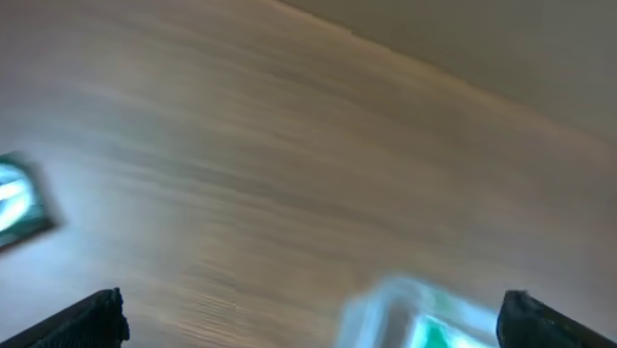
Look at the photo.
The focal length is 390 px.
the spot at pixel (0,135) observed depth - 34.1 centimetres.
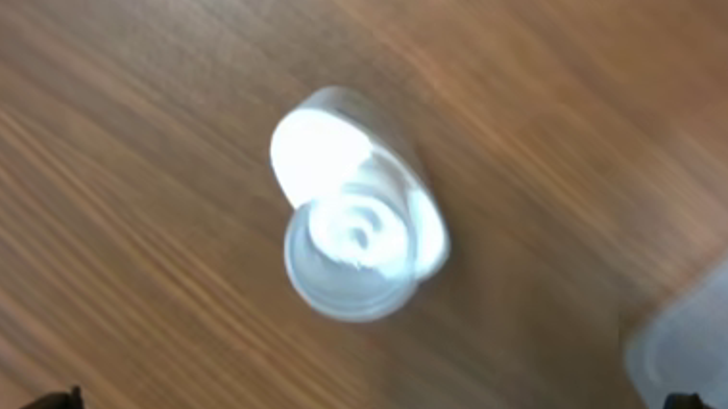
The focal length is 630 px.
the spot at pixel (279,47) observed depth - 26.3 centimetres.
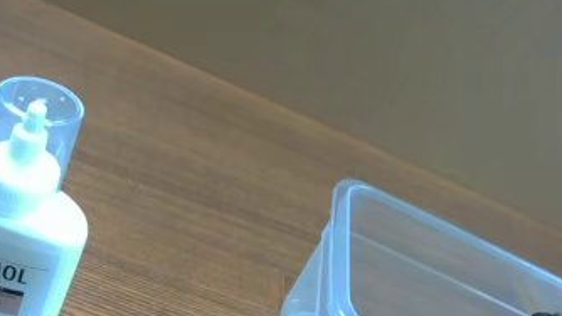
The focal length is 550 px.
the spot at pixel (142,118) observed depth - 47.3 centimetres.
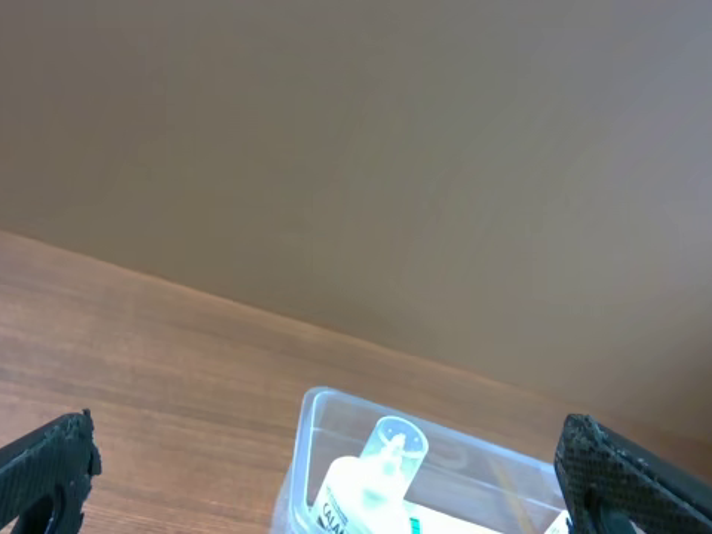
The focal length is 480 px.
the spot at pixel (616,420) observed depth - 77.7 centimetres.
